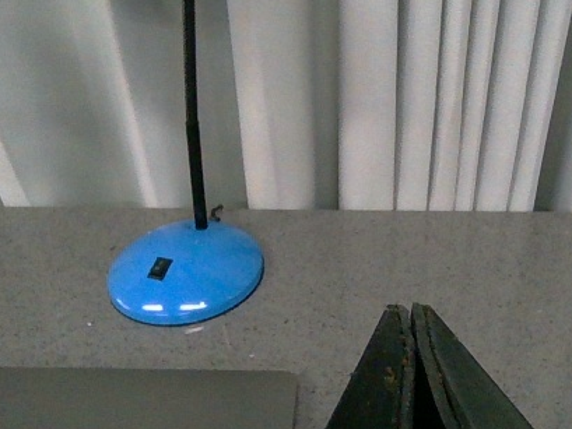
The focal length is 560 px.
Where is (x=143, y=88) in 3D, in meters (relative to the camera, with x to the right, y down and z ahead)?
(-0.138, -0.124, 0.560)

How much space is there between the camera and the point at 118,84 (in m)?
0.560

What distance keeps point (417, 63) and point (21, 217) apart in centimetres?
45.6

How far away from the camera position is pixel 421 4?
18.42 inches

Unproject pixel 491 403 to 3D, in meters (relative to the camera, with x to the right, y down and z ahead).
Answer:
(0.027, 0.025, 0.072)

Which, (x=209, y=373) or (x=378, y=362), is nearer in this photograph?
(x=378, y=362)

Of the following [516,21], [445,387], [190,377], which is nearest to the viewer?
[445,387]

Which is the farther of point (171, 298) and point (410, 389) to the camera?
point (171, 298)

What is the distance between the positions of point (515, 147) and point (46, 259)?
479 millimetres

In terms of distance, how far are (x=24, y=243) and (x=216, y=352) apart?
27.1cm

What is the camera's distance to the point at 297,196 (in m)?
0.616

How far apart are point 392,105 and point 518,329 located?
0.774 feet

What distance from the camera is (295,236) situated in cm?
57.5

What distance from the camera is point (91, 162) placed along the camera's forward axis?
0.670 meters

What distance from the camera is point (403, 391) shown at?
7.5cm

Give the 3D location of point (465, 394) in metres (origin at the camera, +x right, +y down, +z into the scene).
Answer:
(0.024, 0.024, 0.073)

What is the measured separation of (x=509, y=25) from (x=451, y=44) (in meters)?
0.054

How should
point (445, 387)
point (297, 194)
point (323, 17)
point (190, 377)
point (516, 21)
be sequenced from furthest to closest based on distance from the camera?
1. point (297, 194)
2. point (323, 17)
3. point (516, 21)
4. point (190, 377)
5. point (445, 387)

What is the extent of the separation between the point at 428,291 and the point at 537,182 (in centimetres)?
19.5

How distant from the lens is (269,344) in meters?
0.450

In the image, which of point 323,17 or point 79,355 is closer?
point 79,355

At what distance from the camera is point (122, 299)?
492 millimetres

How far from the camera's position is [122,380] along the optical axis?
421 mm
